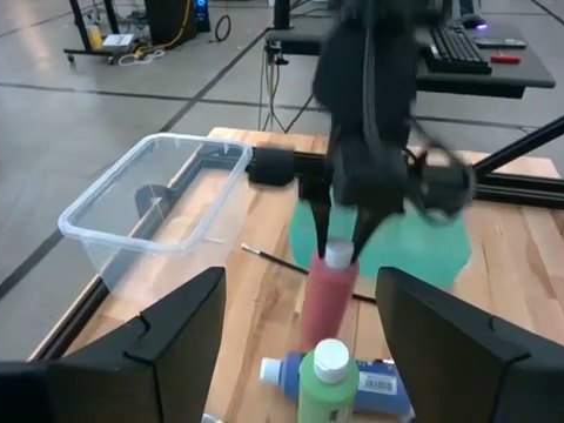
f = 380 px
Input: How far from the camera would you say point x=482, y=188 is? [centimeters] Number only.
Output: 71.5
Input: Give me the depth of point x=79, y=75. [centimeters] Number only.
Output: 378.8
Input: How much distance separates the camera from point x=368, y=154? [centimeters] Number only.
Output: 27.3
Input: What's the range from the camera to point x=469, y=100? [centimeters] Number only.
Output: 301.9
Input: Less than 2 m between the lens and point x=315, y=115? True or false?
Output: False
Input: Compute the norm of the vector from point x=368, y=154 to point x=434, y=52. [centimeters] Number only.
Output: 99.3
